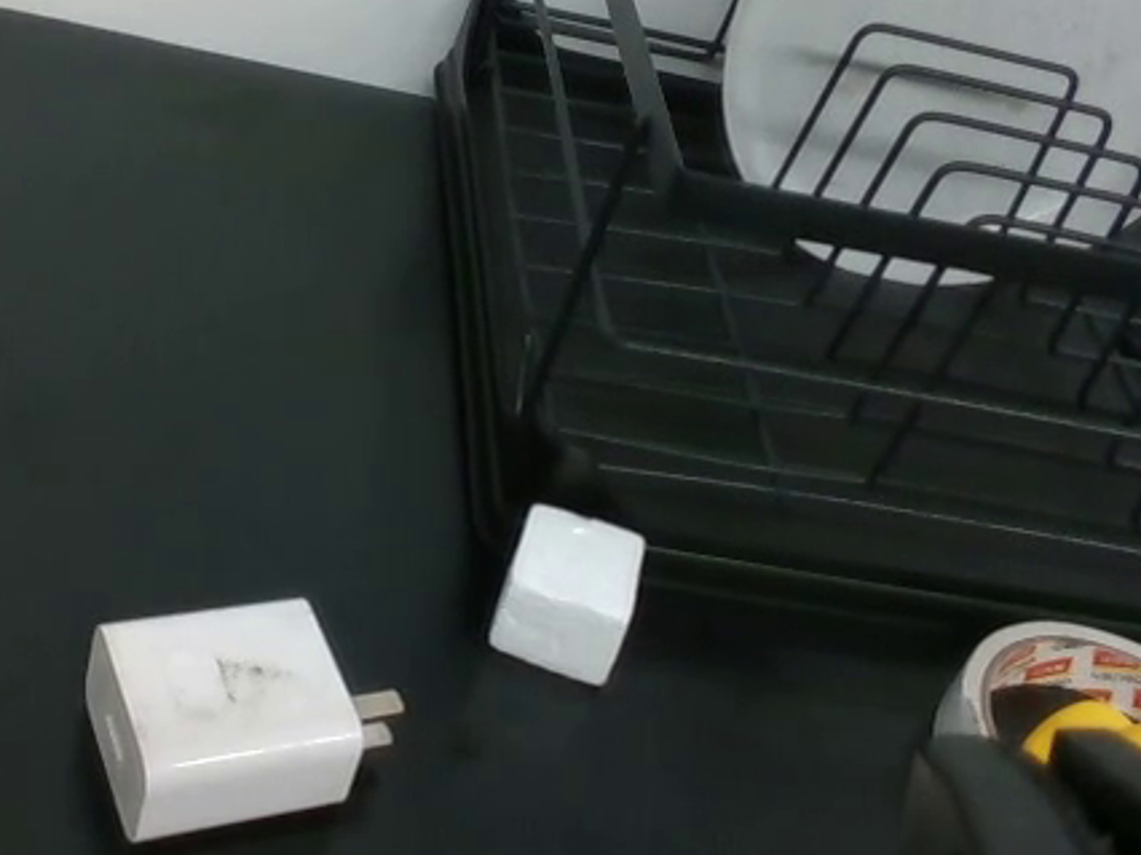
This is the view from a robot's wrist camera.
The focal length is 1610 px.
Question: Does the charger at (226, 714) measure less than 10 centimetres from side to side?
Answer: Yes.

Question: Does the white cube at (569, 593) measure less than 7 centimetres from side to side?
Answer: Yes.

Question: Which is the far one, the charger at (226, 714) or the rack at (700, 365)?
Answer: The rack.

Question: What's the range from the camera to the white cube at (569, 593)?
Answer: 42.3 centimetres.

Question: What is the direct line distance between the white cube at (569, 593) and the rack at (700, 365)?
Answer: 15.3 centimetres.

